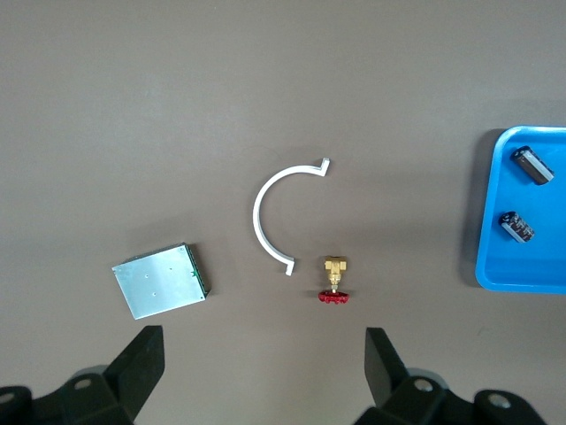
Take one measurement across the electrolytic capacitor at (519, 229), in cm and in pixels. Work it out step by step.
Real size ≈ 5.4 cm
Edges: (504, 214), (529, 239)
Size in the image = sqrt((529 - 504)^2 + (239 - 214)^2) = 35 px
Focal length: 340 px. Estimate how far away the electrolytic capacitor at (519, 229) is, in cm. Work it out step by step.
Distance = focal length * real size / size in the image = 340 * 5.4 / 35 = 52.5 cm
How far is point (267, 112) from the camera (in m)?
0.541
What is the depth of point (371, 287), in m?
0.593
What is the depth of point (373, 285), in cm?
59.2
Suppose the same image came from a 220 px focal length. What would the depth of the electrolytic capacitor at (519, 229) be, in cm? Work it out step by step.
Distance = focal length * real size / size in the image = 220 * 5.4 / 35 = 33.9 cm
